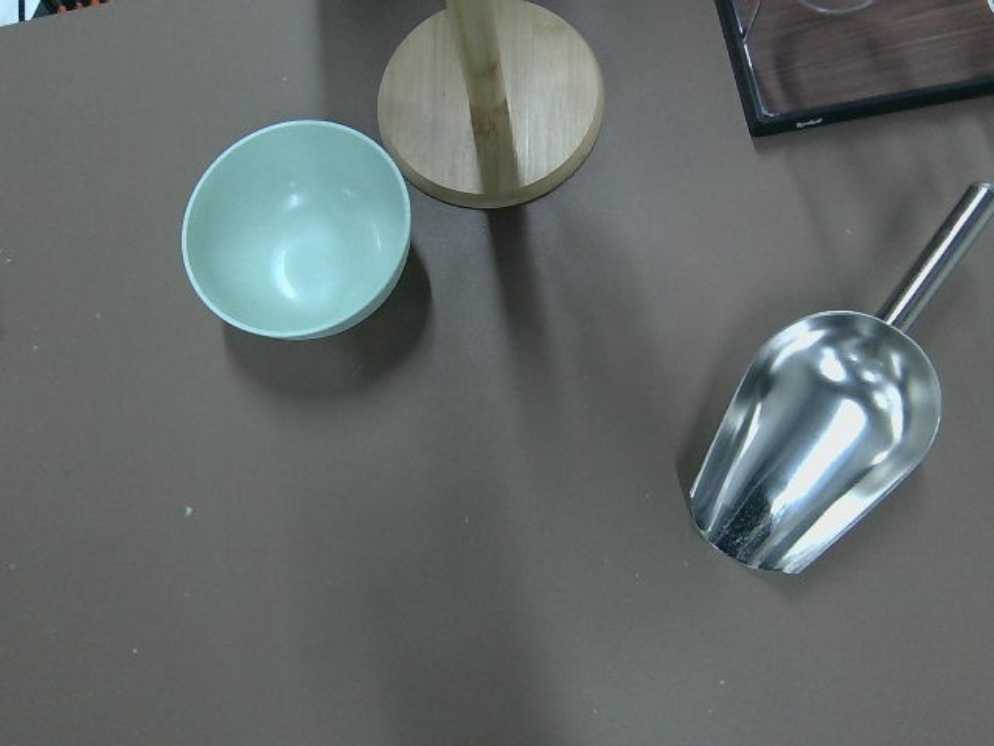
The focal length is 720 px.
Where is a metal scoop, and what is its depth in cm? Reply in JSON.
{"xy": [830, 420], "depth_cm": 39.4}
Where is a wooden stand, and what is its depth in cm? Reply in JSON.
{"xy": [491, 92], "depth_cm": 44.9}
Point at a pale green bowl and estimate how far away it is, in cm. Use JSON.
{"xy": [298, 216], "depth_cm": 45.9}
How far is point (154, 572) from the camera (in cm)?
42.8
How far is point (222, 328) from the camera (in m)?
0.461
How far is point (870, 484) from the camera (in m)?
0.380
